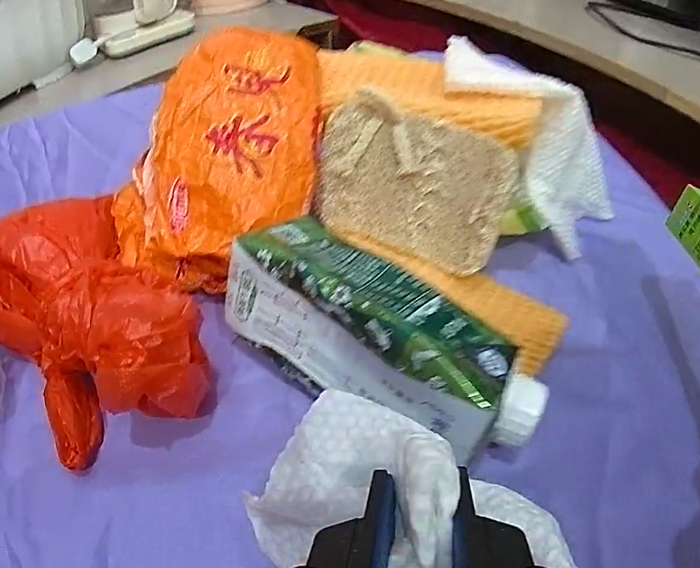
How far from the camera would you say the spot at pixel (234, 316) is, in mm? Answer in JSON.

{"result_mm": 214}

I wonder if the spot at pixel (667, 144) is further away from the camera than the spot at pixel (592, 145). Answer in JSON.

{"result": true}

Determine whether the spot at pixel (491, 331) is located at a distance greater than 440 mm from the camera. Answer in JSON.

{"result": false}

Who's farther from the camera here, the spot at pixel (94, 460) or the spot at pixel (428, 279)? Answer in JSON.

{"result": "spot at pixel (428, 279)"}

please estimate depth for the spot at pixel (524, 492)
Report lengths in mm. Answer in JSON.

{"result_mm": 182}

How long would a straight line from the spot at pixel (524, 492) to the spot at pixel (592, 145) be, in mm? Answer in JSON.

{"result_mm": 208}

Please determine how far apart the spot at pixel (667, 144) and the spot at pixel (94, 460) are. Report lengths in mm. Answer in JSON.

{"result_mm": 628}

